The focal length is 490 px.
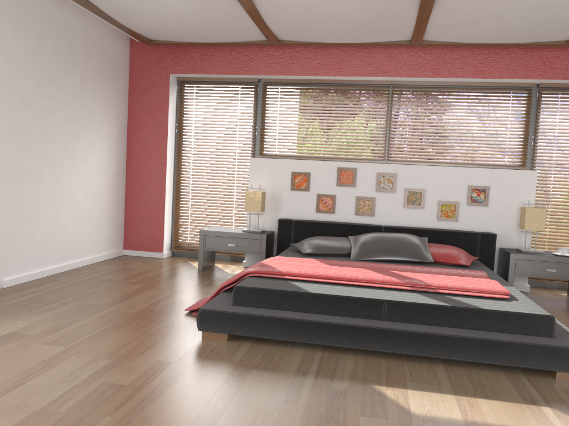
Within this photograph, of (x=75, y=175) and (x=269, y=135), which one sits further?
(x=269, y=135)

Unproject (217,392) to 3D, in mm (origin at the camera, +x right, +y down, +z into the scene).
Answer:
(-303, 815, 2227)

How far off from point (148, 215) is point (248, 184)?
122cm

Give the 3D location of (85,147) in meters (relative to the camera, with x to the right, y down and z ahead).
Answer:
(-1.98, -0.65, 4.89)

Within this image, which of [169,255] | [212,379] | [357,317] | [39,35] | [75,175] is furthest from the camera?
[169,255]

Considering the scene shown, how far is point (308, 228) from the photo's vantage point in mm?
5069

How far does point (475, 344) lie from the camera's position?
104 inches

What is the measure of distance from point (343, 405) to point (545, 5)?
126 inches

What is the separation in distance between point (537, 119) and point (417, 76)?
1.31 m

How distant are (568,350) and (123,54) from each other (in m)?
5.05

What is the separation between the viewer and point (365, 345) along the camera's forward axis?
9.05 feet

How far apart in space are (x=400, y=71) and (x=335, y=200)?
149 cm

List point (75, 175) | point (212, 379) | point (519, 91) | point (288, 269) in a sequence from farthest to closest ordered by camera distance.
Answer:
point (519, 91) → point (75, 175) → point (288, 269) → point (212, 379)

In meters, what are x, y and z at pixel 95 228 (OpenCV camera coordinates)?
(-1.98, 0.16, 5.17)

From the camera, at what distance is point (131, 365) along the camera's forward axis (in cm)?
249

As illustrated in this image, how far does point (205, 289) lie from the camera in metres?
4.23

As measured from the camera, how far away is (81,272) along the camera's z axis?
15.3ft

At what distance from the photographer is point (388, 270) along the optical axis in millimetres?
3577

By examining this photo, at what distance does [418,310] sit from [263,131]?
3.27 meters

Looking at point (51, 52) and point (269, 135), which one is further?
point (269, 135)

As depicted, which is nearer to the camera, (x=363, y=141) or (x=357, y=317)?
(x=357, y=317)

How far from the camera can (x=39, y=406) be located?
2.01m

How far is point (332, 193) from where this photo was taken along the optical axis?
17.0ft
